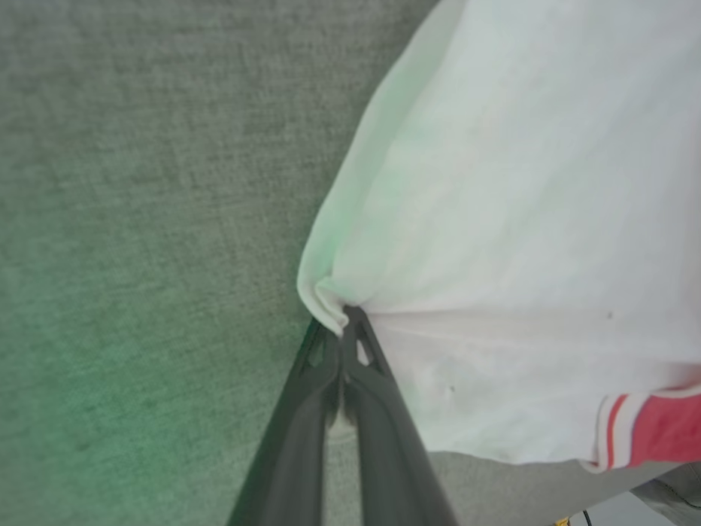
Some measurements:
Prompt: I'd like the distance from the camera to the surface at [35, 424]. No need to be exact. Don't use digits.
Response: seven centimetres

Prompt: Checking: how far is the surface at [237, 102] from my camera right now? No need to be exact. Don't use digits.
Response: six centimetres

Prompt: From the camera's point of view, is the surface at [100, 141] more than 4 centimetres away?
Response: yes

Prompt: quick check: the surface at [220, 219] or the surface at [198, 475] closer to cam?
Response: the surface at [220, 219]

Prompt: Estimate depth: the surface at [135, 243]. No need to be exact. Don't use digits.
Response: seven centimetres

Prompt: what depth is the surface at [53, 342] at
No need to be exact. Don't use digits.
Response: seven centimetres

